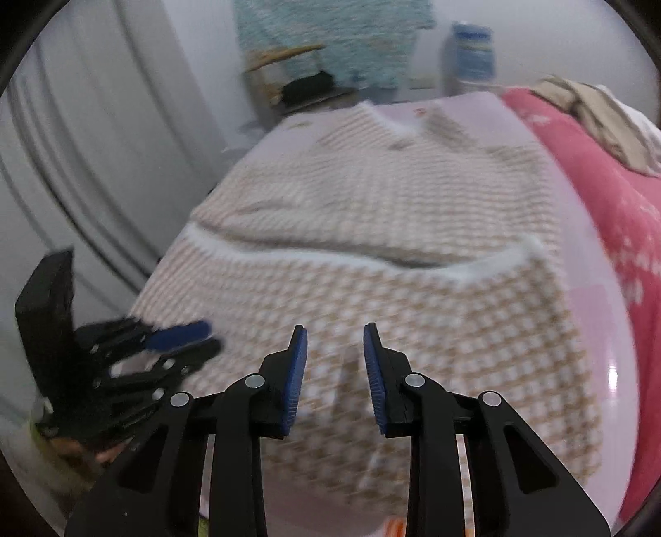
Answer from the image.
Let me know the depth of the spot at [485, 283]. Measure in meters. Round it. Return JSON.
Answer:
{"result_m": 0.14}
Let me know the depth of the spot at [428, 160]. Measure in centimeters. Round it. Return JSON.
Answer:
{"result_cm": 25}
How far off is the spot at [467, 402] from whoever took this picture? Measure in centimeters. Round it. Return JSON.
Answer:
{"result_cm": 7}
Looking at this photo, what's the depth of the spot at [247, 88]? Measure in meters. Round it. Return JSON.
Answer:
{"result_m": 1.43}
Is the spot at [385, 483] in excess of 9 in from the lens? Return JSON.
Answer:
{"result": false}
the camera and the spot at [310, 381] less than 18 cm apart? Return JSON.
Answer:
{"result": true}
